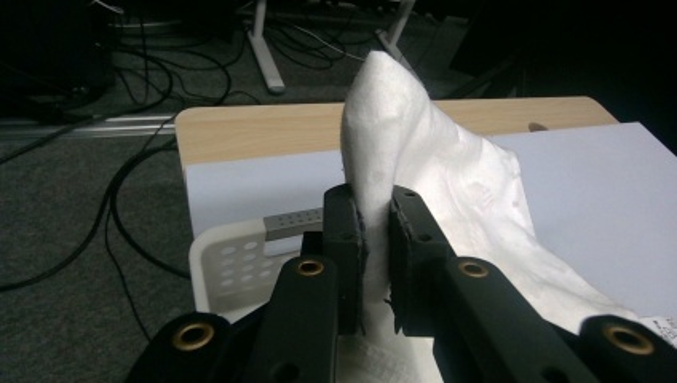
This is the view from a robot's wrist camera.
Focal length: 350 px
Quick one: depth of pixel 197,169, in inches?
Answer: Pixel 197,169 sits about 12.6 in away.
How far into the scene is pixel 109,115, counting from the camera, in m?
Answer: Approximately 1.134 m.
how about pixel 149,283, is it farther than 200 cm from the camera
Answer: No.
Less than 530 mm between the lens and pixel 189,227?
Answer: No.
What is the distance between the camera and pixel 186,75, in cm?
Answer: About 135.5 cm.
